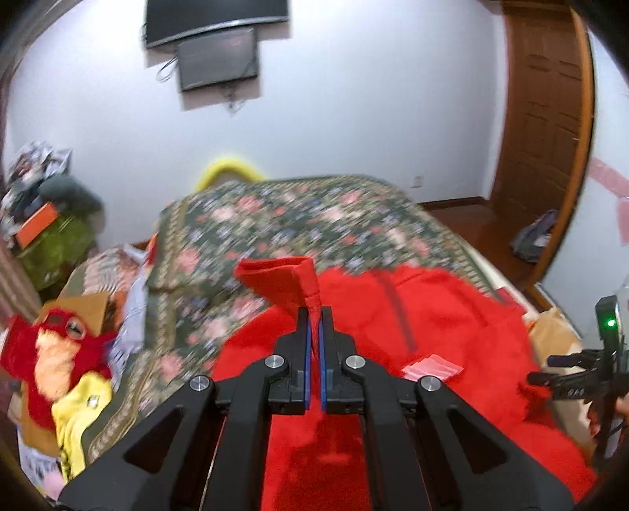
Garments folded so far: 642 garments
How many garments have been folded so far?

642 garments

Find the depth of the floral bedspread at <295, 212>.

approximately 567mm

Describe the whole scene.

A black gripper reaches over a bed in a room with pale walls, pinching a piece of red clothing. Piles of clothes and other items sit on the left, a dark screen is mounted high on the wall, and a wooden door is at the right. Part of a second black device with a green light shows at the right edge.

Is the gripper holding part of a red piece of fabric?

Yes, it is.

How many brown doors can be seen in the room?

One

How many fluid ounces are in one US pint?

There are 16 US fluid ounces in one US pint.

